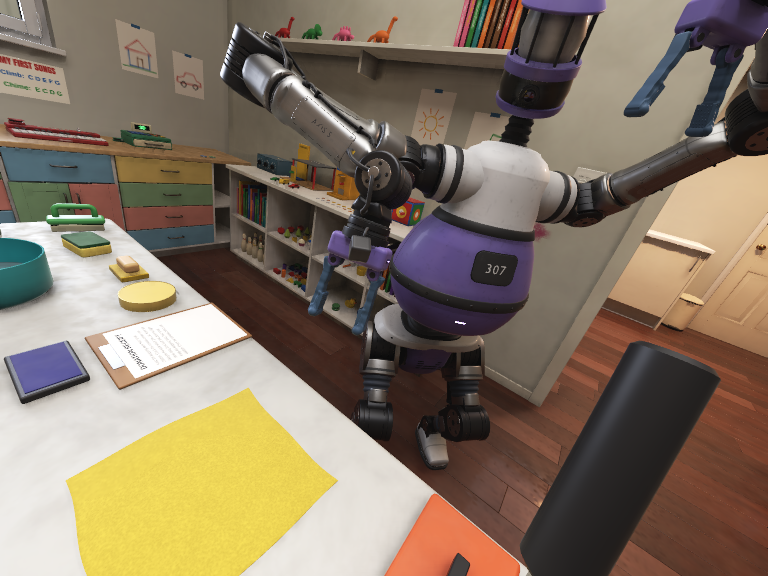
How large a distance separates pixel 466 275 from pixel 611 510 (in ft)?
2.164

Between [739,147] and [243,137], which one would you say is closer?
[739,147]

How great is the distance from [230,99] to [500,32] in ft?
7.986

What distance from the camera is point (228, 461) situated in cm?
39.8

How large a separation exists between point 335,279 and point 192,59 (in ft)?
6.943

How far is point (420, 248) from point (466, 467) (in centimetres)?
104.7

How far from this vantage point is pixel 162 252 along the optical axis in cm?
233.1

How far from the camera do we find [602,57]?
1.233m

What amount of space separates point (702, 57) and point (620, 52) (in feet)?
0.850

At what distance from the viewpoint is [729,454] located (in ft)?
5.640

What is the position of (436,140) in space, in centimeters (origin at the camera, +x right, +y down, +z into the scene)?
(29.9, -84.0, 171.1)

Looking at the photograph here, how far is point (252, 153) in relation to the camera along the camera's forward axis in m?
2.702

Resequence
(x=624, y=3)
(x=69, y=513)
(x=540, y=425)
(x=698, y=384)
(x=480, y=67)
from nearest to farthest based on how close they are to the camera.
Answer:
(x=698, y=384) → (x=69, y=513) → (x=624, y=3) → (x=480, y=67) → (x=540, y=425)

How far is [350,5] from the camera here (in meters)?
1.817

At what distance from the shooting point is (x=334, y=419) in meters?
0.492

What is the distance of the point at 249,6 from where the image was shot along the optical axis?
2294 millimetres

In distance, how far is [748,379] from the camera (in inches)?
103.37

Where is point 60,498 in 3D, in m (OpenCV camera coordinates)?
(-0.353, 0.230, 0.328)

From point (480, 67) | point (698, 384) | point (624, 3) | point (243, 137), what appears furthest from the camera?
point (243, 137)

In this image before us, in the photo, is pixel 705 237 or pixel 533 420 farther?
pixel 705 237

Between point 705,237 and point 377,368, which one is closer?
point 377,368

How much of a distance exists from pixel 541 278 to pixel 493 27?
3.781 ft

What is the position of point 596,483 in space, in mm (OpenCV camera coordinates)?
(69, 64, 98)
